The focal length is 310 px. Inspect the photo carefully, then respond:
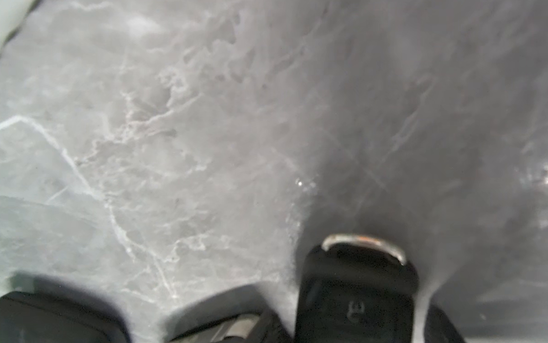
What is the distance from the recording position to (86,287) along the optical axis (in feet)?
0.53

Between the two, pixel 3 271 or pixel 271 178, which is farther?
pixel 3 271

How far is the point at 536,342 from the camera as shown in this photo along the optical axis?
7.7 centimetres

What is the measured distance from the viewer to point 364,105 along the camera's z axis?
7.3 centimetres

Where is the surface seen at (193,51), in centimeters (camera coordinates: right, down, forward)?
(-2.0, -3.1, 8.9)

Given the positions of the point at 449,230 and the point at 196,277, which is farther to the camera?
the point at 196,277

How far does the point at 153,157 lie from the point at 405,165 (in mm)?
80

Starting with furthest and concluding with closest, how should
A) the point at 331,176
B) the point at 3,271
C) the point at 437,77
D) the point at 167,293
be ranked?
the point at 3,271 > the point at 167,293 > the point at 331,176 > the point at 437,77

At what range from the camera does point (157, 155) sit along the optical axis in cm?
11.0

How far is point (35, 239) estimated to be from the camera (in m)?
0.16

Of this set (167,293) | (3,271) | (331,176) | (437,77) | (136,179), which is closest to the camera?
(437,77)

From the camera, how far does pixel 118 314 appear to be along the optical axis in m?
0.16

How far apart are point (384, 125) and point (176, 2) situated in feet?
0.20

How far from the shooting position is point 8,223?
0.539 ft

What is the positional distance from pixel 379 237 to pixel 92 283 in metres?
0.13

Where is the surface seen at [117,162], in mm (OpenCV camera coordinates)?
(-51, -3, 119)

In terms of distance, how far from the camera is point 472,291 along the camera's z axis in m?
0.08

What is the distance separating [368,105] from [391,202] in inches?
1.02

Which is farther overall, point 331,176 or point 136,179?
point 136,179

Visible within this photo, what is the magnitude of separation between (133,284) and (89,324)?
25 mm

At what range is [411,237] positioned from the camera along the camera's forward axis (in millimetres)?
81

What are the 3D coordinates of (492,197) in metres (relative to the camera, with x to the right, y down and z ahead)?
(0.054, 0.006, 0.067)

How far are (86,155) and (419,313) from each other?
123 mm
